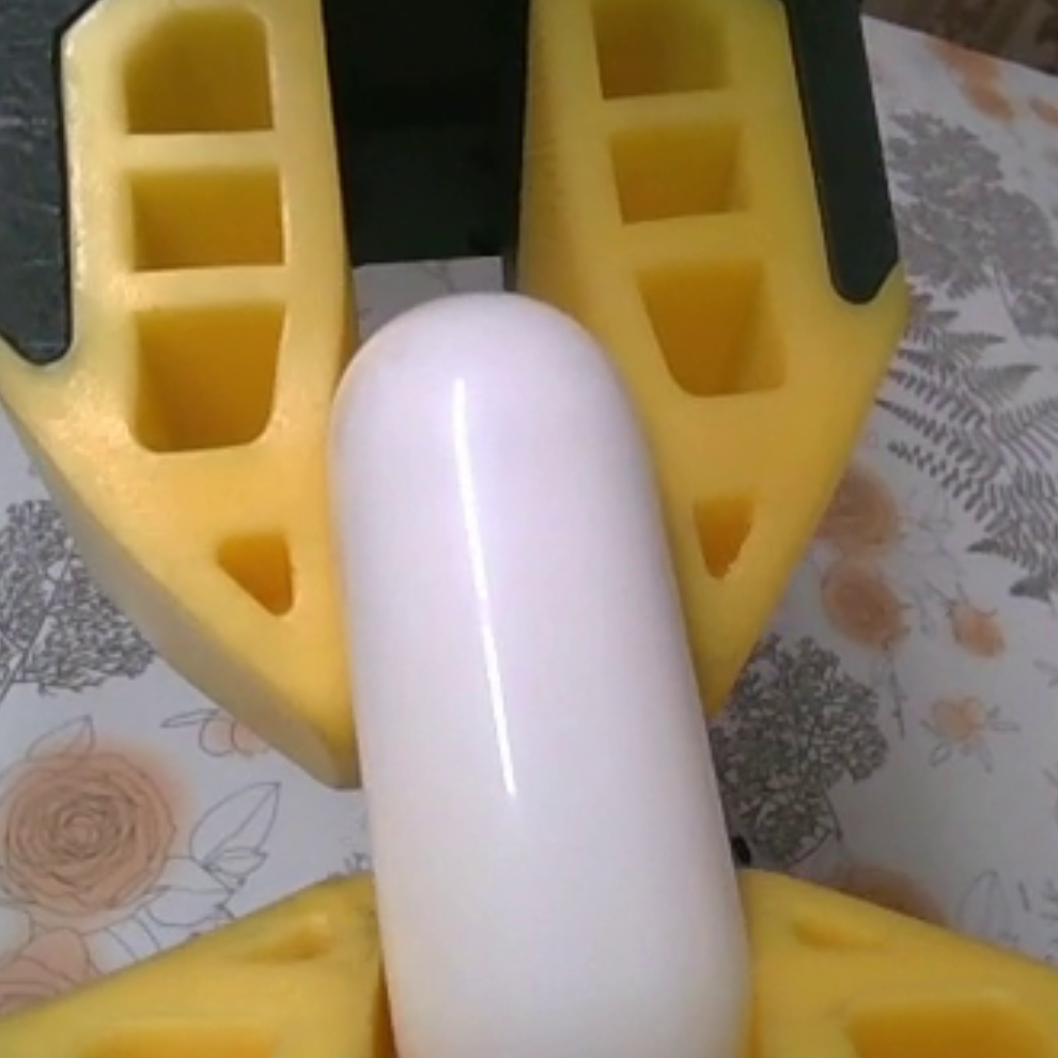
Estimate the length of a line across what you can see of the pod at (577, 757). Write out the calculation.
Physical span ≈ 2.1 cm
Edges: (364, 785), (707, 740)
Span in the image = sqrt((707 - 364)^2 + (785 - 740)^2) = 346 px
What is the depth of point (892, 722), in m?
0.36
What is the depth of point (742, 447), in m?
0.09
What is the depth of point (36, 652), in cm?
29.4
